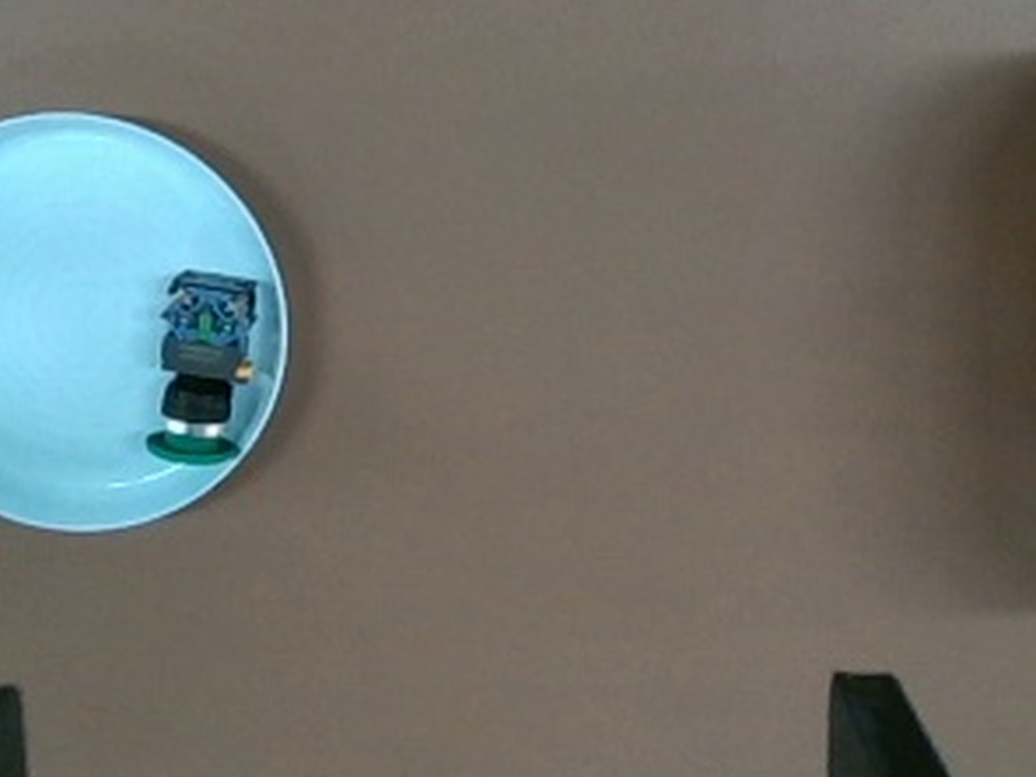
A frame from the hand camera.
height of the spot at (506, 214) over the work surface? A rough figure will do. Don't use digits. Zero inches.
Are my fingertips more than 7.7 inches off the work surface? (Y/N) Y.
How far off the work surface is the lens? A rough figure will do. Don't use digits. Twenty-three inches.
